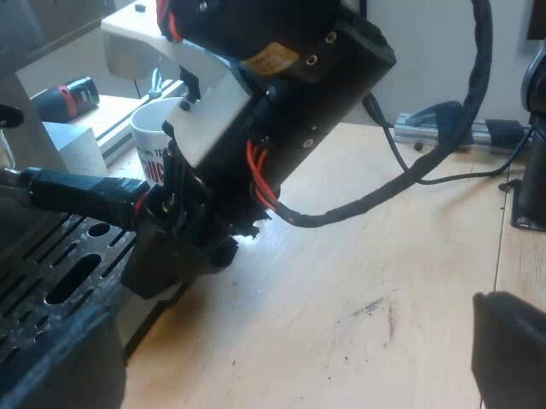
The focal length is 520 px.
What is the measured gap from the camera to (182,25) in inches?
8.52

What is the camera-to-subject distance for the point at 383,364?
0.381 m

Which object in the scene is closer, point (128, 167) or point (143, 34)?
point (143, 34)

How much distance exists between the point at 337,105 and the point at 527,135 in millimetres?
384

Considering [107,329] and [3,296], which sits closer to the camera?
[107,329]

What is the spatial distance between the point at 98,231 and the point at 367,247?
0.242 m

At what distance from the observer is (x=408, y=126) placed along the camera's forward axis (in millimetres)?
606

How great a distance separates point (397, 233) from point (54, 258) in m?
0.306

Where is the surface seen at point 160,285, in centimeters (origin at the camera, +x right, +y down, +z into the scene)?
(-7.6, 4.4, 33.3)

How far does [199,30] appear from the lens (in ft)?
0.698

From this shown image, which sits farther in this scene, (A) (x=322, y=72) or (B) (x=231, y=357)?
(B) (x=231, y=357)

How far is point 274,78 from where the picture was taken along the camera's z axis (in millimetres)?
238

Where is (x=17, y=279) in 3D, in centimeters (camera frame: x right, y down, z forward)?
(-20.3, 4.8, 40.5)

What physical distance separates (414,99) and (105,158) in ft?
3.116

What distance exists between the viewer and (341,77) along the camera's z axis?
0.238m

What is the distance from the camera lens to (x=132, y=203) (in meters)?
0.306

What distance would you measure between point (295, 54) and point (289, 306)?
25.6 cm

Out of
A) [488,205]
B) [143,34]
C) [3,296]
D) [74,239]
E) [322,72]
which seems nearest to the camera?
[322,72]

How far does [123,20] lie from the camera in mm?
277

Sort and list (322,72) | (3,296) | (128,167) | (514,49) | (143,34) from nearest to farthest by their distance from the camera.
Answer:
(322,72), (143,34), (3,296), (128,167), (514,49)

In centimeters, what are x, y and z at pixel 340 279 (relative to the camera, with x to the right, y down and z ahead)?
(5.3, 5.5, 45.4)

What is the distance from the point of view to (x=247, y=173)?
28.3cm

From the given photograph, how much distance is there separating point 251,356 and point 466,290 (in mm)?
186
